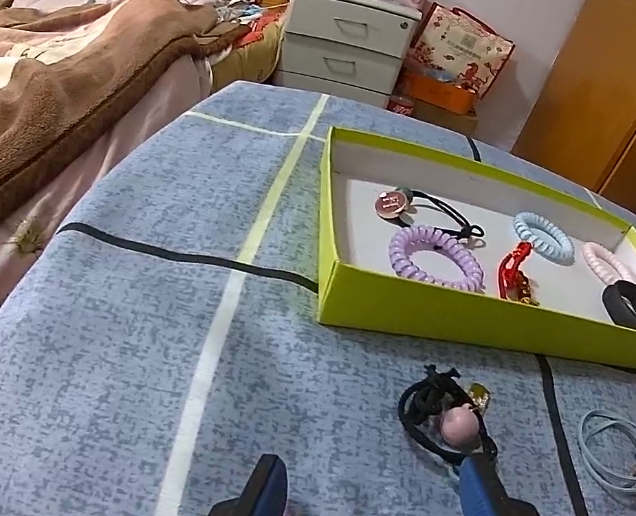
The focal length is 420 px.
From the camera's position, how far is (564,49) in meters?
1.397

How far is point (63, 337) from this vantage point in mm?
144

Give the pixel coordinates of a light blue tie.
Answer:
[612, 452]

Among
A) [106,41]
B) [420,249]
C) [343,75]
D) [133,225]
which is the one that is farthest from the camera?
[343,75]

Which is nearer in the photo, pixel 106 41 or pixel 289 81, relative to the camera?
pixel 106 41

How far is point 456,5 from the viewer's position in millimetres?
1455

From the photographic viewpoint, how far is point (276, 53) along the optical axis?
1251mm

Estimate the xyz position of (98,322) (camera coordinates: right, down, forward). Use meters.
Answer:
(-0.089, 0.021, 0.153)

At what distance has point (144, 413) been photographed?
130 millimetres

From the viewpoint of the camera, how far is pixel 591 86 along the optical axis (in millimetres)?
1122

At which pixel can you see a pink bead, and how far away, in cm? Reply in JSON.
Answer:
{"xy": [446, 422], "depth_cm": 14.3}

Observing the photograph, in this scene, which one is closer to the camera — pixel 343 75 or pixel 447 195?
pixel 447 195

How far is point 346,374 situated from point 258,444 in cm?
4.6

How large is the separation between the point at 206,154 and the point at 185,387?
0.180 m

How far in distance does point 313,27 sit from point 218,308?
1.271 m

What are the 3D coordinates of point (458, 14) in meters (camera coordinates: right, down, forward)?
(0.496, -0.990, 1.403)

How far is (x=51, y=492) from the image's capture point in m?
0.100

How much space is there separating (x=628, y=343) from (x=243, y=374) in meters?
0.201

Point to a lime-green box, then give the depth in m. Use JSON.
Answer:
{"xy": [487, 329], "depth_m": 0.178}

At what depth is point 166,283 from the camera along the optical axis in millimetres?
178
